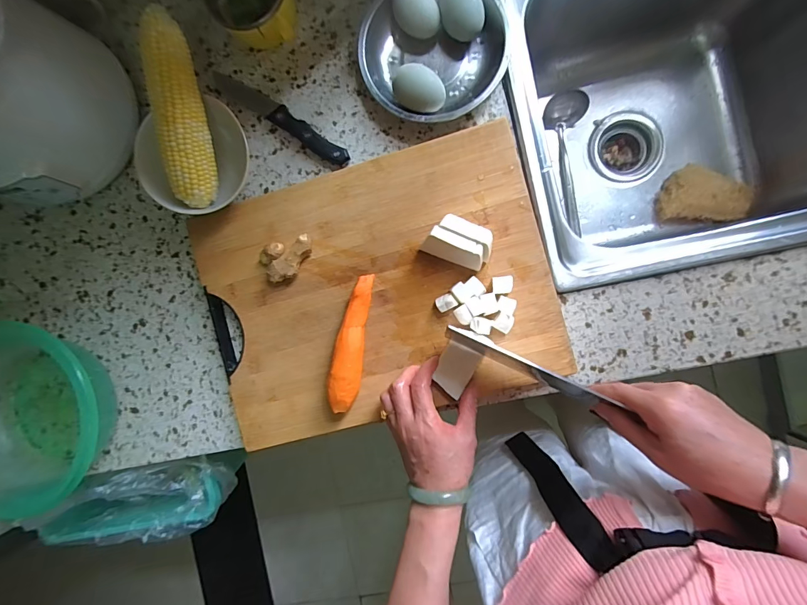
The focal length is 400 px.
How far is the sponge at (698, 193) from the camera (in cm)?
60.5
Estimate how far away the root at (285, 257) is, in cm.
45.8
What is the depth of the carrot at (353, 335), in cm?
44.4
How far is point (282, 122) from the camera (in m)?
0.476
